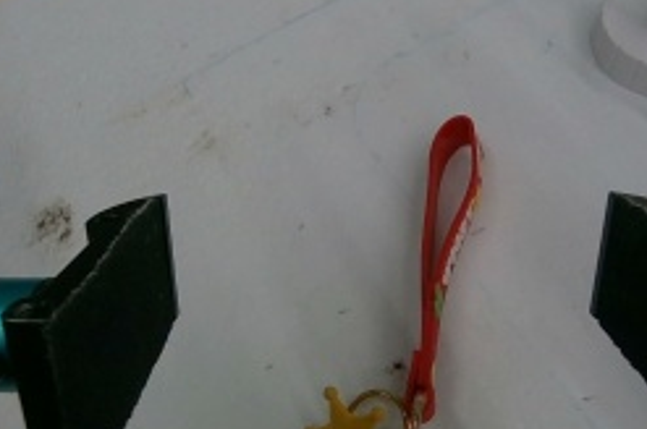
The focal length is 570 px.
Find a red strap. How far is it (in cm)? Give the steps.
Location: (457, 134)
Edge pixels: (430, 417), (460, 116)
Size in the image = √((460 − 430)² + (417 − 116)²) = 302 px
Actual size ≈ 10.7 cm
Depth = focal length × actual size ÷ size in the image = 570 × 10.7 ÷ 302 = 20.2 cm
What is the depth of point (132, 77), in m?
0.281
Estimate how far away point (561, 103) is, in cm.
22.8
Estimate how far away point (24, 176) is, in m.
0.259
